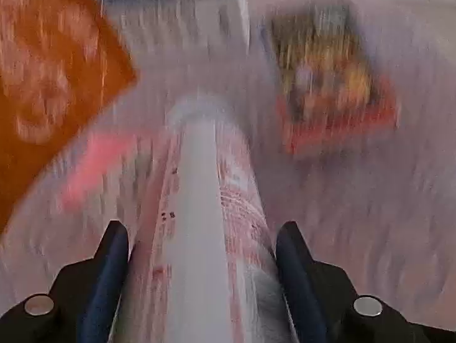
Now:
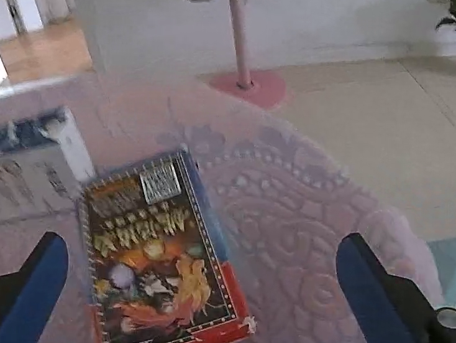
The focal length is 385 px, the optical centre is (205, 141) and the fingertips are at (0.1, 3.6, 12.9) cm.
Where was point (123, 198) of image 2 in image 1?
[301, 26]
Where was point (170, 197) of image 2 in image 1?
[337, 30]
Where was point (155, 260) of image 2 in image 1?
[328, 70]
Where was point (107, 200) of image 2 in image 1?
[290, 25]
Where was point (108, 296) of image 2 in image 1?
[293, 89]
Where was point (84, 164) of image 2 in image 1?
[246, 16]
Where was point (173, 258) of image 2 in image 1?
[342, 68]
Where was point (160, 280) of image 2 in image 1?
[332, 83]
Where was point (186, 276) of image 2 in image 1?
[351, 81]
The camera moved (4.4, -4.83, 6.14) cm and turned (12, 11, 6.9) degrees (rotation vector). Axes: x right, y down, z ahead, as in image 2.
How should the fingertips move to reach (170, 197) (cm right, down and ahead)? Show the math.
Same point in image 1: (337, 30)
Lens distortion: too large to triangulate
Depth by eye ≈ 16.2 cm
Right of the camera = (x − centre x) × depth ÷ focal length = (170 − 205) × 16.2 ÷ 385 = -1.5 cm
Down from the camera = (y − centre y) × depth ÷ focal length = (197 − 141) × 16.2 ÷ 385 = 2.4 cm
Offset = (right, down, depth) − fingertips = (-1.5, 2.4, 16.2) − (0.1, 3.6, 12.9) = (-1.6, -1.2, 3.3) cm
Between the fingers? no
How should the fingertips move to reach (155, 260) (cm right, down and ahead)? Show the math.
Same point in image 1: (328, 70)
Lens distortion: too large to triangulate
Depth by eye ≈ 14.3 cm
Right of the camera ≈ -1.9 cm
Down from the camera ≈ 4.6 cm
Offset = (right, down, depth) − fingertips = (-1.9, 4.6, 14.3) − (0.1, 3.6, 12.9) = (-2.0, 1.0, 1.4) cm
Between the fingers? maybe
